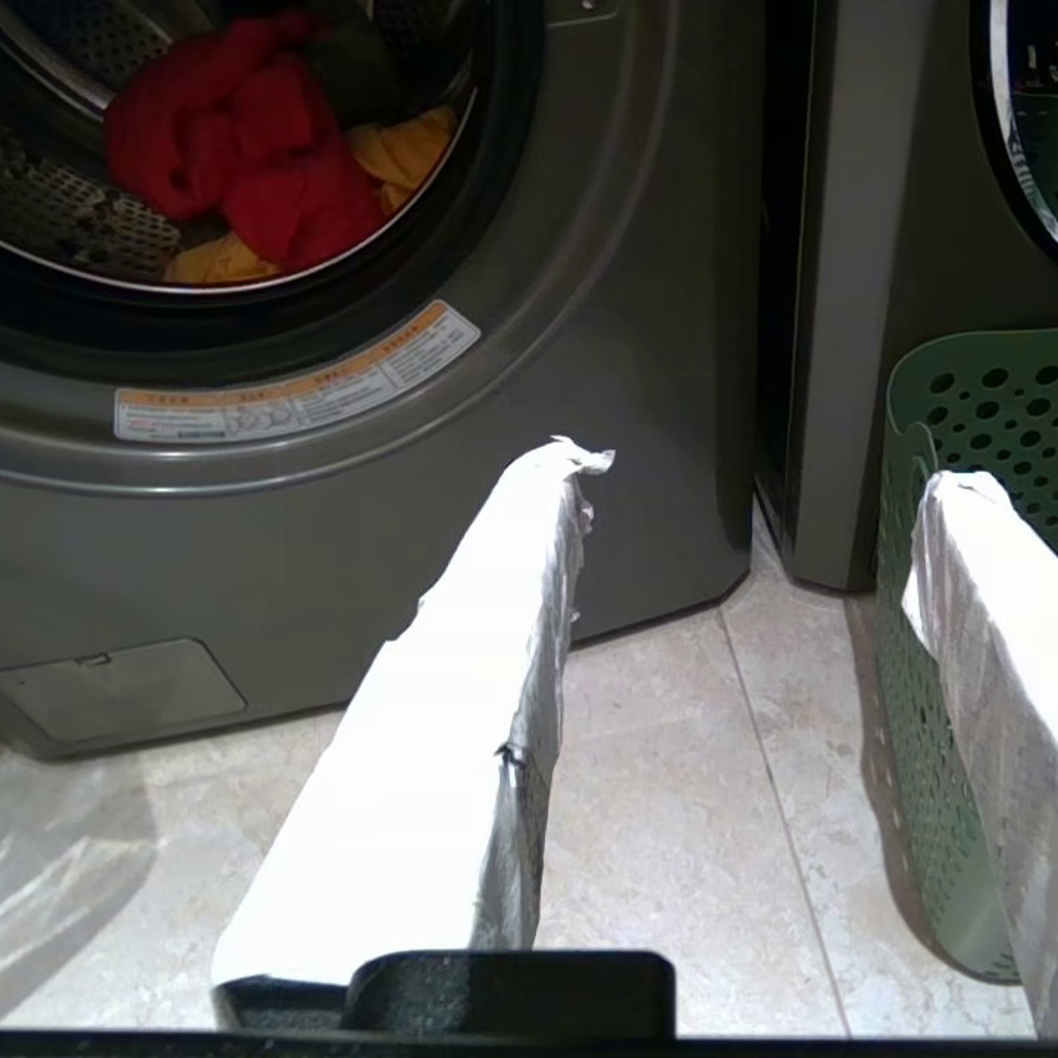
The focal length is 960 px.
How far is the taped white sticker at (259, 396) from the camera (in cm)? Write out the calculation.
Actual size ≈ 23.6 cm
Opposite edges: (117, 436), (480, 334)
Size in the image = √((480 - 117)² + (436 - 334)²) = 377 px
Distance from the camera = focal length · actual size / size in the image = 960 · 23.6 / 377 = 60.1 cm
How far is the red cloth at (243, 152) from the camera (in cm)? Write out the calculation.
Actual size ≈ 15.1 cm
Opposite edges: (130, 192), (334, 121)
Size in the image = √((334 - 130)² + (192 - 121)²) = 216 px
Distance from the camera = focal length · actual size / size in the image = 960 · 15.1 / 216 = 67.1 cm
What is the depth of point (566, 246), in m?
0.588
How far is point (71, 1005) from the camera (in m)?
0.707
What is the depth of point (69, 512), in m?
0.611
